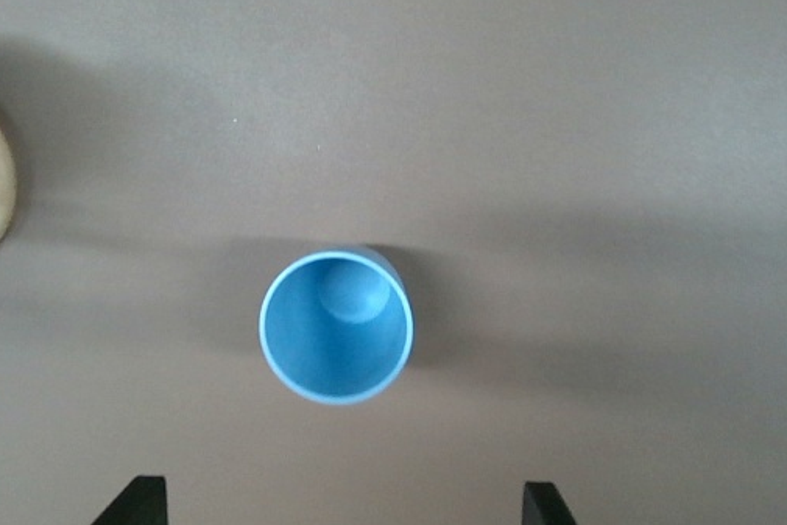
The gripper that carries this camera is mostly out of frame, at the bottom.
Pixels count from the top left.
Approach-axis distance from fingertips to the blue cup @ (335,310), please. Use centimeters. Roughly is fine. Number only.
25
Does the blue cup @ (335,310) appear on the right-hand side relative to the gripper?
no
